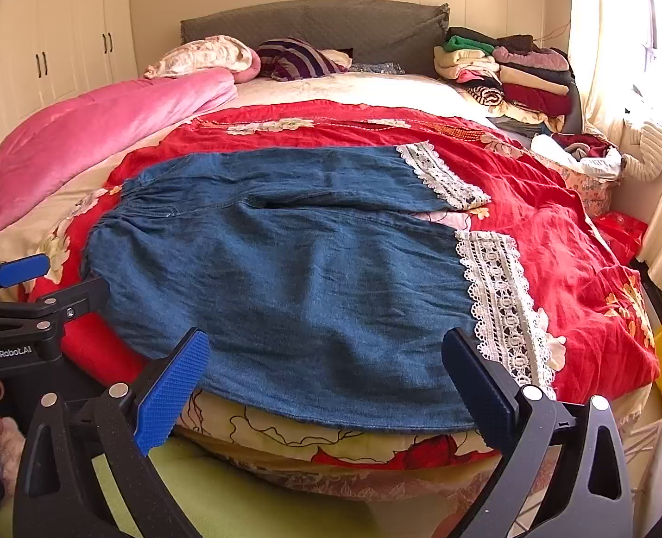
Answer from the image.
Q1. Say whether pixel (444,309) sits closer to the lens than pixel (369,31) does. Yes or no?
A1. Yes.

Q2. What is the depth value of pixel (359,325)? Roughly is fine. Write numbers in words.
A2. Two hundred sixteen millimetres.

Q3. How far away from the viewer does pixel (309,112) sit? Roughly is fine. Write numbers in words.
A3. Six hundred seventy-one millimetres.

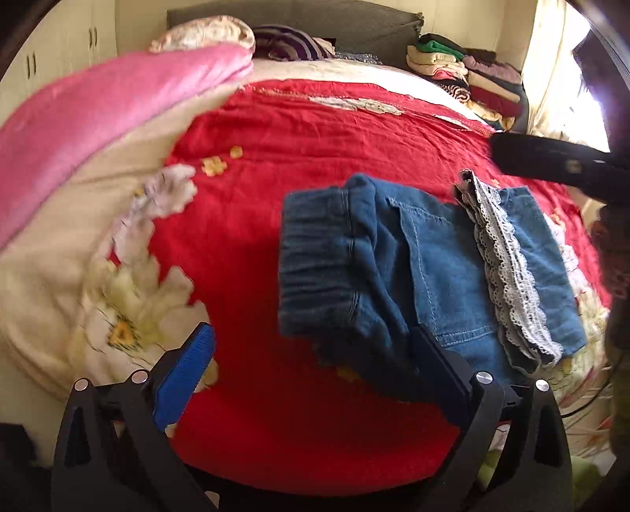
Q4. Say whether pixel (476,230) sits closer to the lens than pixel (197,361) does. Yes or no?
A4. No.

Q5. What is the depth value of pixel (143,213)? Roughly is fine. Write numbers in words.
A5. One hundred eighty-three millimetres.

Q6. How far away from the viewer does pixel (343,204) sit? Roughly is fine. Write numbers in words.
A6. One hundred twenty-seven millimetres.

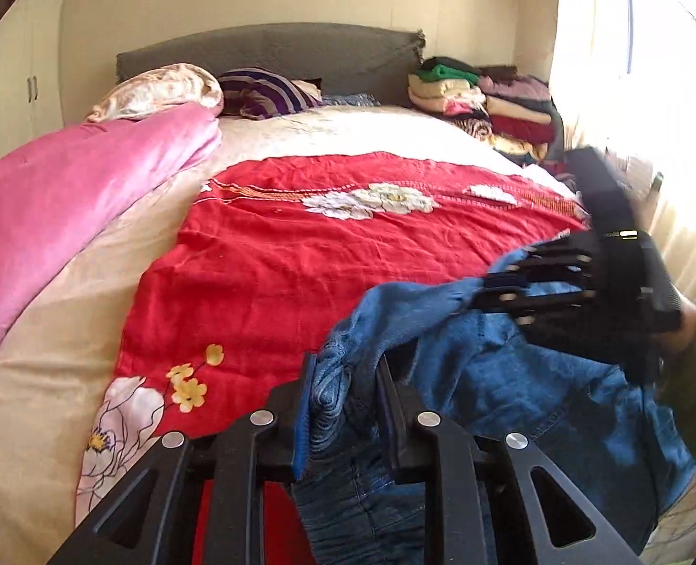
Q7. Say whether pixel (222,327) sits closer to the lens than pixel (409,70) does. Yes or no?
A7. Yes.

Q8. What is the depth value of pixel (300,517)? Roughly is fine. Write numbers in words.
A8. One hundred twenty-five millimetres.

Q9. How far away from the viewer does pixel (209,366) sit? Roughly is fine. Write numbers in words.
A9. Two hundred three millimetres.

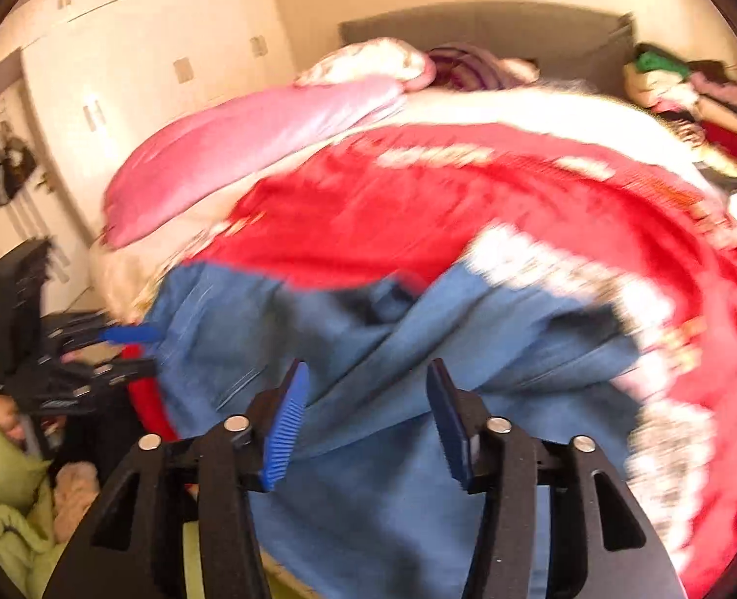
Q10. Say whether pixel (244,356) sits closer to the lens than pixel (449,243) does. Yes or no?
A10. Yes.

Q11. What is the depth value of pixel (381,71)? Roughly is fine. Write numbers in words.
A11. One thousand thirty millimetres.

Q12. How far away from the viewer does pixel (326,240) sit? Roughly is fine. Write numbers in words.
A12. Three hundred fifty-two millimetres.

